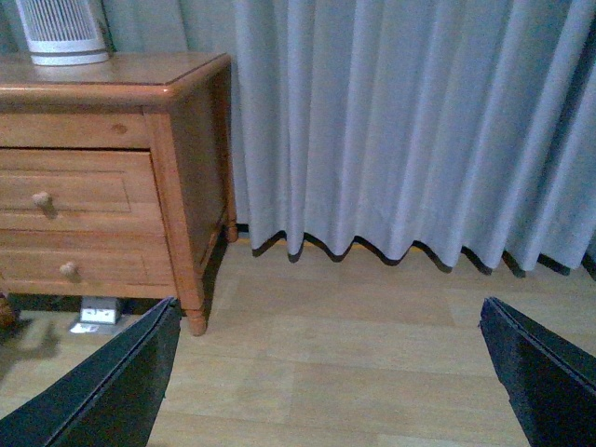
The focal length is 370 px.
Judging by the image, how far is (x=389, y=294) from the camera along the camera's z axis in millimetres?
924

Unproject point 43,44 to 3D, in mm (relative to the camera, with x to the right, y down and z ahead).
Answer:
(-454, -328, 654)

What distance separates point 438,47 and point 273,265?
64.7 cm

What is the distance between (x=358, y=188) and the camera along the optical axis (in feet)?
2.953

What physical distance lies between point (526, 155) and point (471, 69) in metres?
0.211

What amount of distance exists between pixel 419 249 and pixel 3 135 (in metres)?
0.993

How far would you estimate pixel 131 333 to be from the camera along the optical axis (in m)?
0.083

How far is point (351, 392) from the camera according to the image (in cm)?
68.2

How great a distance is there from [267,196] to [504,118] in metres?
0.568

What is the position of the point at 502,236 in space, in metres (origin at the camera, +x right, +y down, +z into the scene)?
(0.485, 0.019, 0.876)

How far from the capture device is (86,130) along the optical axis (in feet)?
1.757

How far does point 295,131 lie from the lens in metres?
0.828

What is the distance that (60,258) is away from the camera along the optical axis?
659mm

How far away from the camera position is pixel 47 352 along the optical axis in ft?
2.488

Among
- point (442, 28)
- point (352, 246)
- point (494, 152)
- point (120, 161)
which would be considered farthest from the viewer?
point (352, 246)

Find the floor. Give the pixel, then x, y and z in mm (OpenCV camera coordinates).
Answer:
(372, 372), at (145, 282, 719)

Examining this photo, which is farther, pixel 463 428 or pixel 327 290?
pixel 327 290
